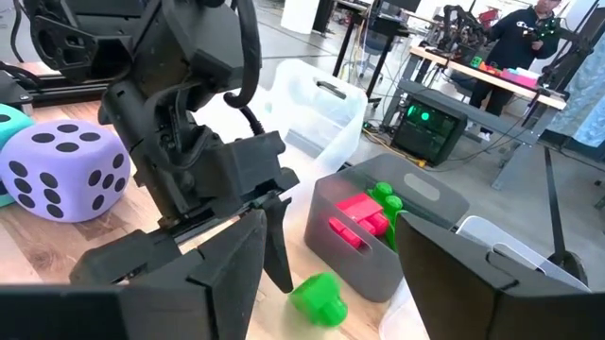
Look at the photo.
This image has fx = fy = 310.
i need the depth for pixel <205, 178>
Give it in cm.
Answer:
20.5 cm.
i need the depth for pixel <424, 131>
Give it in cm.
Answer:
276.5 cm.
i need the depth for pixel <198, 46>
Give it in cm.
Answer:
17.5 cm.
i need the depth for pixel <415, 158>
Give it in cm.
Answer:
285.1 cm.
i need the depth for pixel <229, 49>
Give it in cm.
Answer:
19.0 cm.
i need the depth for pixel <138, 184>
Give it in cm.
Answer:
23.9 cm.
